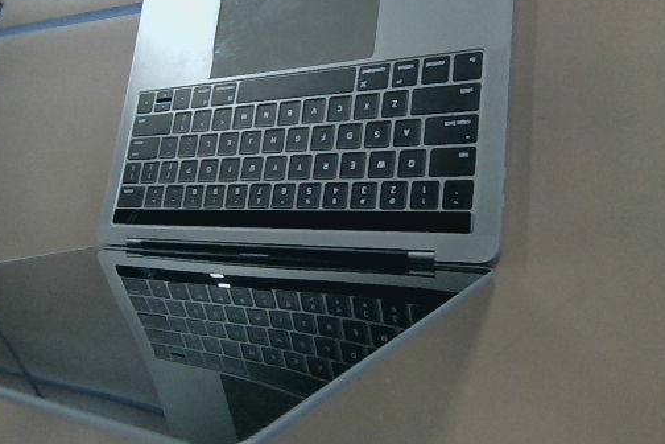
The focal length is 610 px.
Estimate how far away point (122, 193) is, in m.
0.457
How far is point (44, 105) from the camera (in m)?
0.548
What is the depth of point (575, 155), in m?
0.308
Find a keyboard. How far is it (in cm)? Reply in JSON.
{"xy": [375, 139], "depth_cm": 35.9}
